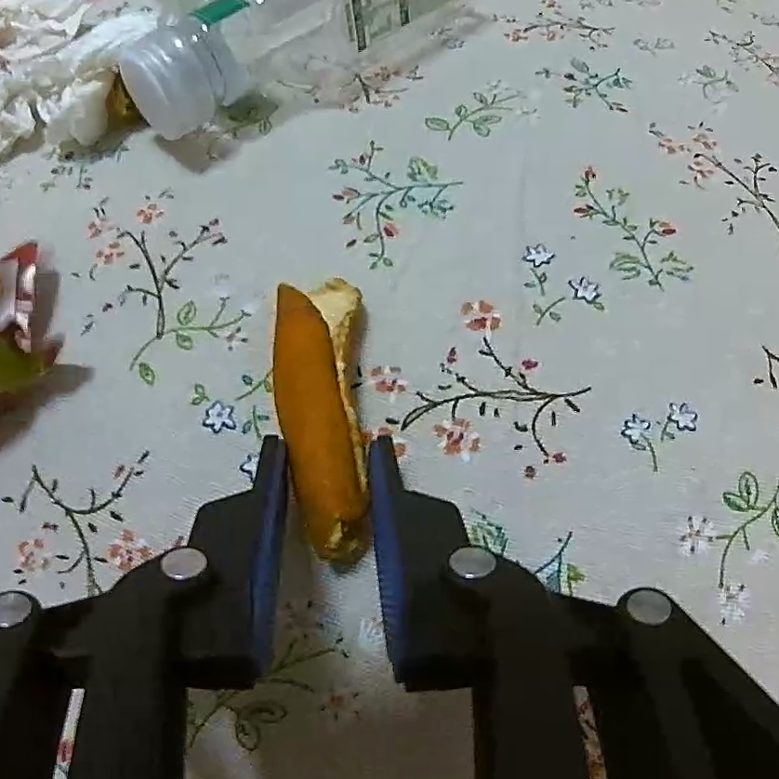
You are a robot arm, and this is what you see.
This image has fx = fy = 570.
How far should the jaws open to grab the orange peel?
1.8 centimeters.
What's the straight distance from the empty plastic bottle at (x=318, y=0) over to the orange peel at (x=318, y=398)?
14.6 centimeters.
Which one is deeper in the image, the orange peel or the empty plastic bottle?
The empty plastic bottle.
